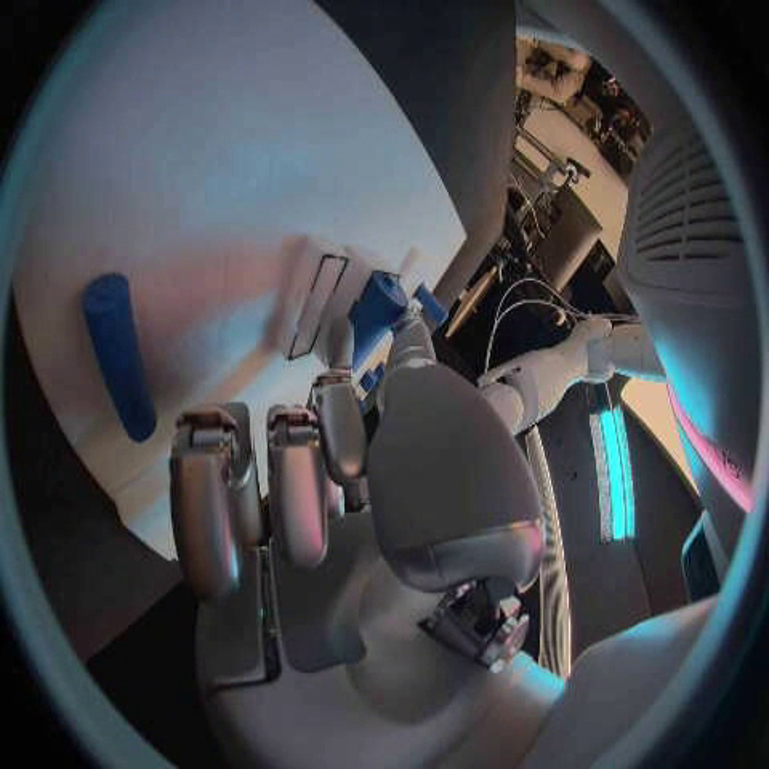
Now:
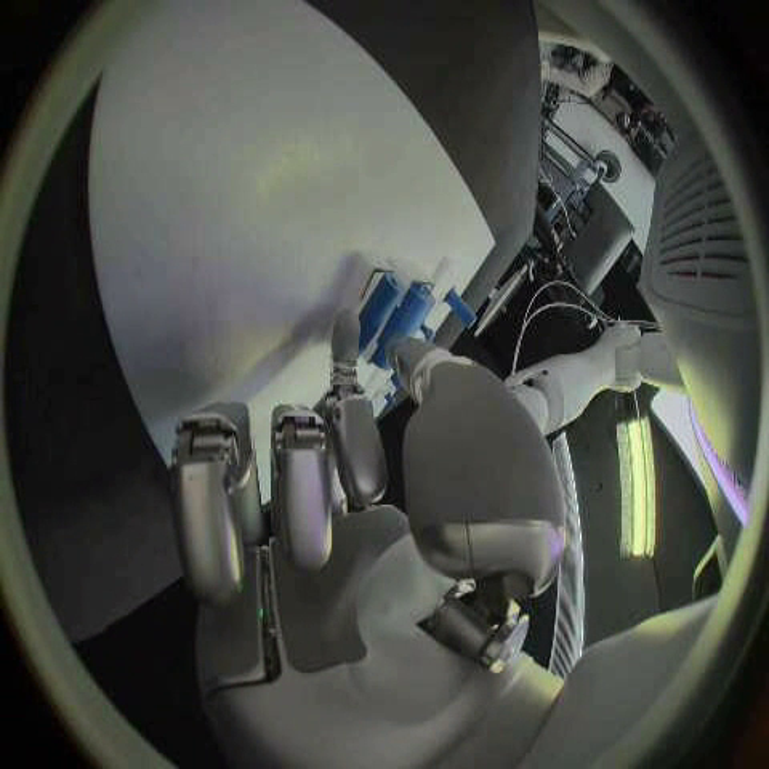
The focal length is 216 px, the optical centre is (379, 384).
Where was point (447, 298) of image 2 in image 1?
[417, 295]
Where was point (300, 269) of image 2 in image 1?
[238, 256]
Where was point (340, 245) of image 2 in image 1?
[287, 227]
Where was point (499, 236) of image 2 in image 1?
[471, 231]
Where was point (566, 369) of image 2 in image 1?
[539, 364]
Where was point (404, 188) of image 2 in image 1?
[365, 163]
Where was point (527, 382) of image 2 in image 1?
[501, 379]
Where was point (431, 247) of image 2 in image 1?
[398, 236]
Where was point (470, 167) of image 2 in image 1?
[441, 149]
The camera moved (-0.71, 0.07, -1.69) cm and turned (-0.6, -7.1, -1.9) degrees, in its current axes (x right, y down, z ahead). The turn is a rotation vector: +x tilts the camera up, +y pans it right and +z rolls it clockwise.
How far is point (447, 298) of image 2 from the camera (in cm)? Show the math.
Match in image 1: (417, 295)
Lens distortion: too large to triangulate
Depth by eye ≈ 23.9 cm
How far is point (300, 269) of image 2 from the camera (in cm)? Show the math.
Match in image 1: (238, 256)
Lens distortion: too large to triangulate
Depth by eye ≈ 8.6 cm
